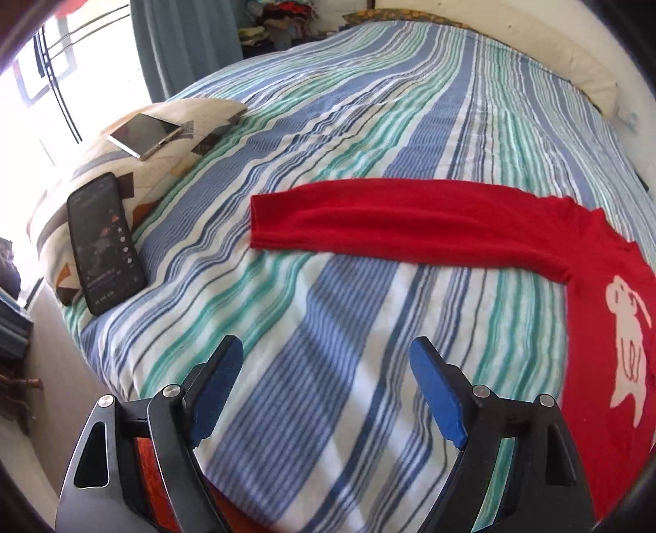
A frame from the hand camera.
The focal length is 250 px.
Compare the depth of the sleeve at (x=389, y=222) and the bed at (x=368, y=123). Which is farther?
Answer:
It would be the bed.
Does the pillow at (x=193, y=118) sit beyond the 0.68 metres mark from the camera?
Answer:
no
